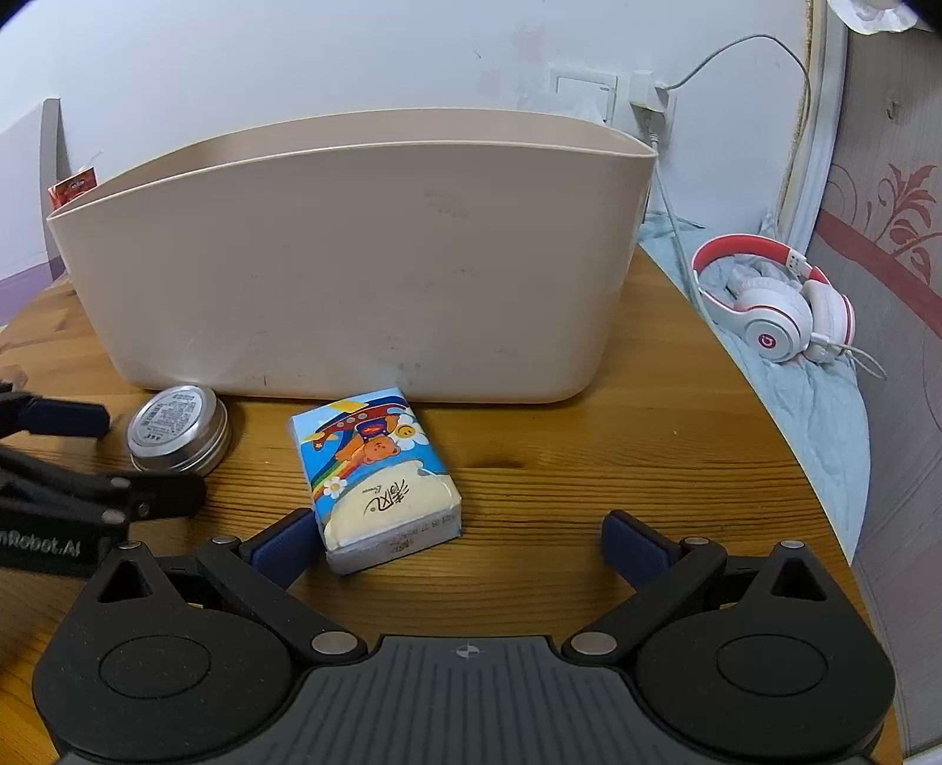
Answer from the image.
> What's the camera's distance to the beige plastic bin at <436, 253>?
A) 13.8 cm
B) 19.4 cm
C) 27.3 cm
A
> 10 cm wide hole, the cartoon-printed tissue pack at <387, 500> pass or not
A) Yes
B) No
A
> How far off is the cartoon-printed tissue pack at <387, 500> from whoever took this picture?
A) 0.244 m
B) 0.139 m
B
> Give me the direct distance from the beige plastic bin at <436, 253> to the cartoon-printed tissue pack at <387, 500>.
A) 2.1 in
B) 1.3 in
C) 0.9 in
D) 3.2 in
D
